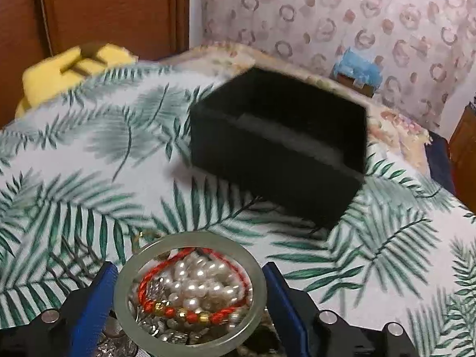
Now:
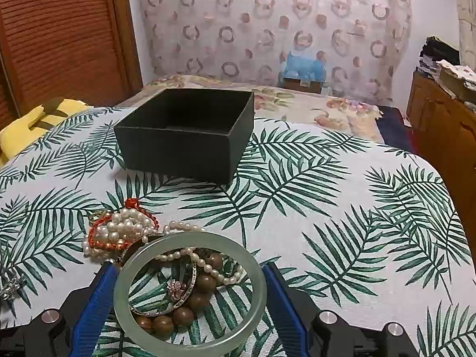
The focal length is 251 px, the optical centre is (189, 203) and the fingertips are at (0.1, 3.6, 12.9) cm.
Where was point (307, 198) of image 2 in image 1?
[405, 269]
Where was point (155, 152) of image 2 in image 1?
[245, 161]
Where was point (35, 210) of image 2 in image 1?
[50, 201]
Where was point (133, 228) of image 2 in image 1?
[221, 297]
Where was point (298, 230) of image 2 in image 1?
[394, 314]
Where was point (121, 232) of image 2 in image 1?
[202, 299]
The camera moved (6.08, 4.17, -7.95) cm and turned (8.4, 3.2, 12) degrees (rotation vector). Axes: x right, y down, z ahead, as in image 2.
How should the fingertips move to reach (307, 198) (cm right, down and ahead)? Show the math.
In image 1: (405, 269)
Lens distortion: too large to triangulate
Depth by eye ≈ 22.2 cm
Right of the camera ≈ 11.4 cm
Down from the camera ≈ -0.5 cm
From the fingertips = (right, down, depth) − fingertips = (11.4, -0.5, 22.2) − (0.1, 3.6, 12.9) = (11.3, -4.1, 9.3) cm
Between the fingers? no
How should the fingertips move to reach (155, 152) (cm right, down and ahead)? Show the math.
In image 1: (245, 161)
Lens distortion: small
With the camera's turn undone = (245, 161) rotated by (-8.4, -3.2, -12) degrees = (224, 189)
Shift in x = 224 − 155 = 69 px
Pixels from centre = 224 − 189 = 35 px
Depth = (focal length × move right − pixels from centre × move ahead) ÷ shift = (251 × 6.08 − 35 × (-7.95)) ÷ 69 = (1526.08 − (-278.25)) ÷ 69 = 1804.33 ÷ 69 = 26.1 cm
Right of the camera = (x − centre x) × depth ÷ focal length = (155 − 189) × 26.1 ÷ 251 = -3.5 cm
Down from the camera = (y − centre y) × depth ÷ focal length = (152 − 203) × 26.1 ÷ 251 = -5.3 cm
From the fingertips = (right, down, depth) − fingertips = (-3.5, -5.3, 26.1) − (0.1, 3.6, 12.9) = (-3.6, -8.9, 13.2) cm
Between the fingers? no
